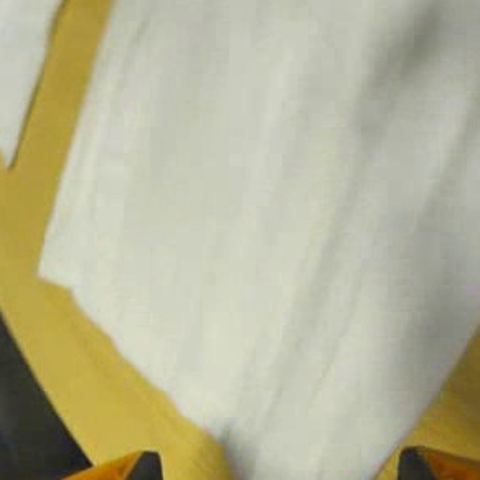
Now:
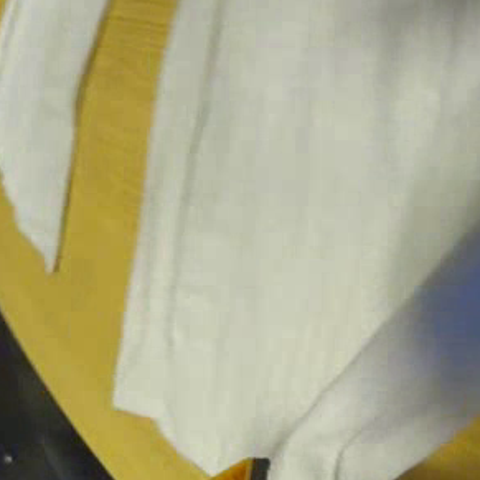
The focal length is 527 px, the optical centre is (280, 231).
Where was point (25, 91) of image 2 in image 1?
[12, 25]
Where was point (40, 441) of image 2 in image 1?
out of view
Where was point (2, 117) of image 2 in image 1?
out of view
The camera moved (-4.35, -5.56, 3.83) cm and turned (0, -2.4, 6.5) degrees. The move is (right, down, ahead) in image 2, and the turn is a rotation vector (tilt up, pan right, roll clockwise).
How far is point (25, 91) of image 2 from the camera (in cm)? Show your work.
Match in image 1: (12, 25)
Lens distortion: too large to triangulate
Depth by eye ≈ 35.8 cm
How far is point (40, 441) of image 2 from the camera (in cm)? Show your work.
Match in image 1: out of view, so can't triangulate
Depth by eye ≈ 57.2 cm
